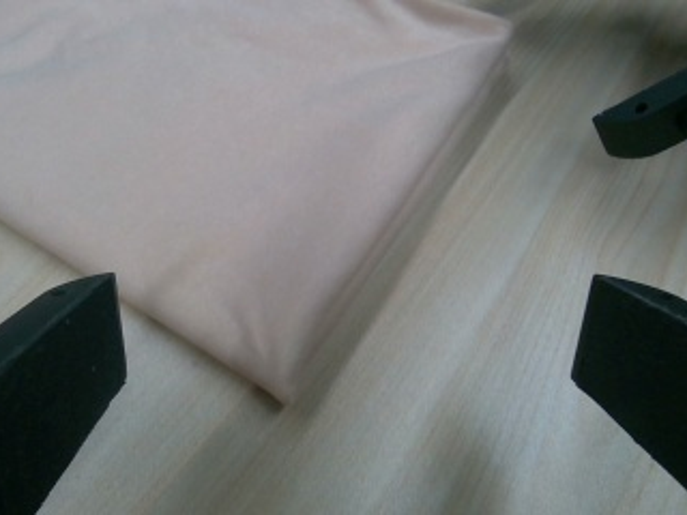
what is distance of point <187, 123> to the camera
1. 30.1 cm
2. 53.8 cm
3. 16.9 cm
3
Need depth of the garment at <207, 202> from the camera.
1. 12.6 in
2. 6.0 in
2
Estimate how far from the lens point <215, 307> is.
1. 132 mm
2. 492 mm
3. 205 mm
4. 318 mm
1
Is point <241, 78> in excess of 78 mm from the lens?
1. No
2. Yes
2
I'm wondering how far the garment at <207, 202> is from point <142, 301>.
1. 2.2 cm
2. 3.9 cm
2
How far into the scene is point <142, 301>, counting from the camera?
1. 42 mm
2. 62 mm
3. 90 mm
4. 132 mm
4
